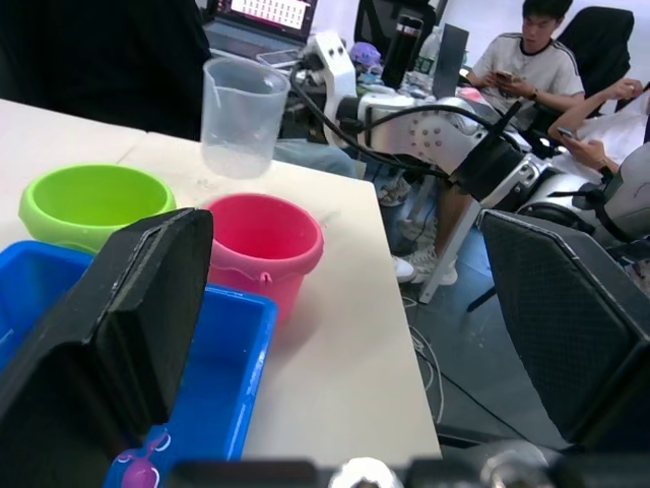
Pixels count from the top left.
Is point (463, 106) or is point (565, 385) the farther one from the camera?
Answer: Point (463, 106).
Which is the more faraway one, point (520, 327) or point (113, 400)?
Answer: Point (520, 327).
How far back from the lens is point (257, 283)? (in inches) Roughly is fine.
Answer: 12 inches.
